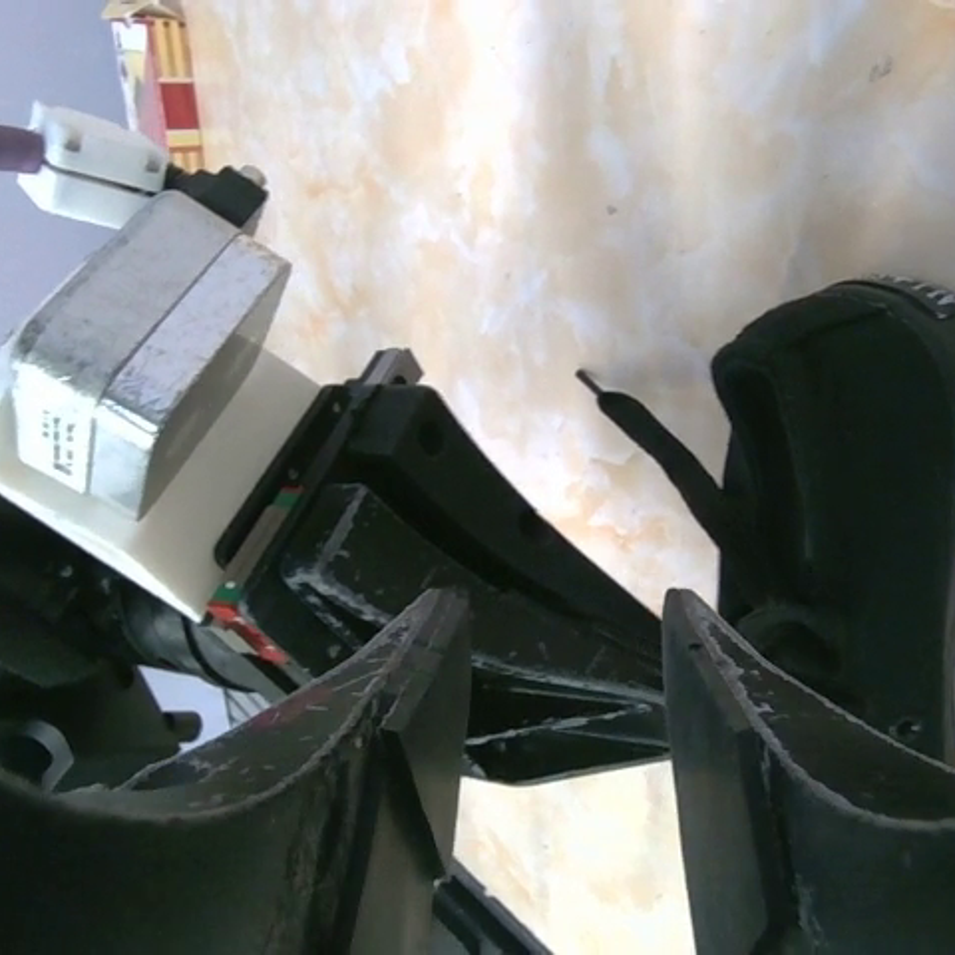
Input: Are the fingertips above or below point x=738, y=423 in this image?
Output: The fingertips appear below point x=738, y=423 in the image.
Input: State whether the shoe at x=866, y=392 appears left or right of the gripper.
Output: The answer is right.
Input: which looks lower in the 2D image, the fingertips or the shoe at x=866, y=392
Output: In the 2D image, the fingertips appear lower than the shoe at x=866, y=392.
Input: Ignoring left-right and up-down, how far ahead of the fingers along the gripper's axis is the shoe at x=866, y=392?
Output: Estimated 52 mm.
